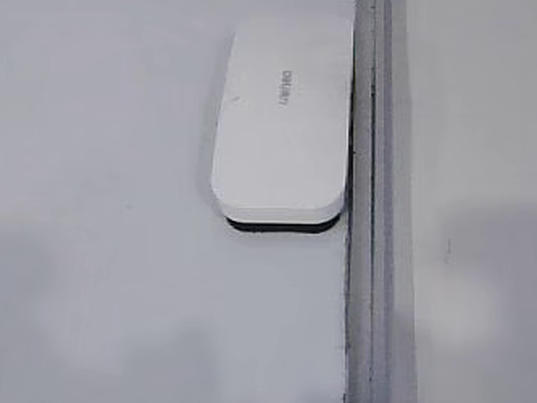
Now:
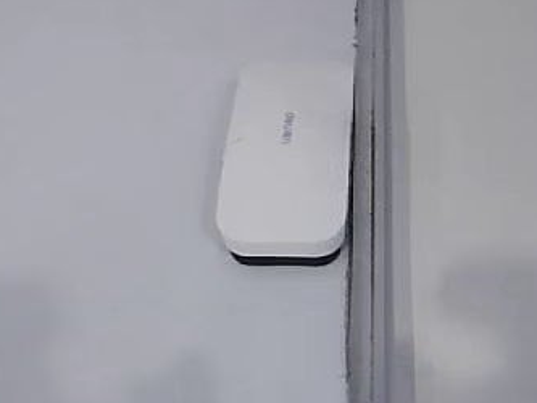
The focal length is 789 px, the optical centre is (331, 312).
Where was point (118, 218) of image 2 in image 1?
[111, 182]
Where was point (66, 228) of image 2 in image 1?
[58, 193]
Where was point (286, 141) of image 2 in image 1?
[283, 101]
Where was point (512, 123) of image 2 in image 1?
[518, 80]
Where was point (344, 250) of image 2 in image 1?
[343, 216]
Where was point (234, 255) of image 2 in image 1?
[230, 221]
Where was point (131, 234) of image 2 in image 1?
[124, 199]
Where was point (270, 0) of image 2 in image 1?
out of view
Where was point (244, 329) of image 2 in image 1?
[241, 299]
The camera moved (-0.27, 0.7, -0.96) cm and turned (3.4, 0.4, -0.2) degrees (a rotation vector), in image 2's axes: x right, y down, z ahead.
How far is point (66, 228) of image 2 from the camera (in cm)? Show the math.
Same point in image 1: (58, 193)
Lens distortion: small
Corrected for the turn = (58, 193) rotated by (-3.4, -0.4, 0.2) degrees = (54, 239)
Disparity in x = 54 - 66 = -12 px
Pixels from centre = 54 - 331 = -277 px
Depth = (focal length * move right - pixels from centre * move ahead) / disparity = (789 * (-0.27) - (-277) * (-0.96)) / (-12) = (-213.03 - 265.92) / (-12) = -478.95 / (-12) = 39.9 cm
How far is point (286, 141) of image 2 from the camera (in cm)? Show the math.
Same point in image 1: (283, 101)
Lens distortion: small
Corrected for the turn = (283, 101) rotated by (-3.4, -0.4, 0.2) degrees = (279, 150)
Disparity in y = 150 - 141 = 9 px, too small to triangulate
Estimated depth: about 39.7 cm
